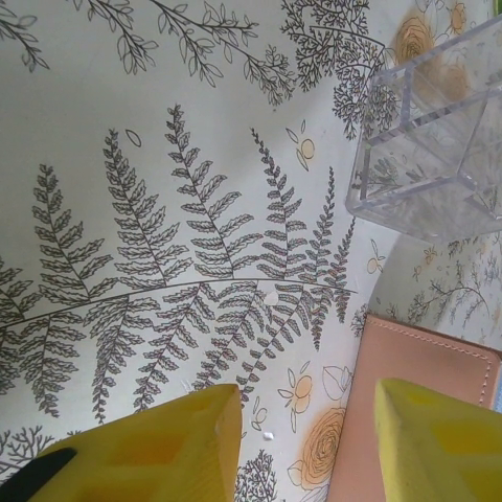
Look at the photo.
- what depth is the card holder at [498, 381] at
A) 52.0 centimeters
B) 28.5 centimeters
C) 15.6 centimeters
- C
- The card holder at [498, 381] on the left side of the tool?
A) No
B) Yes
- A
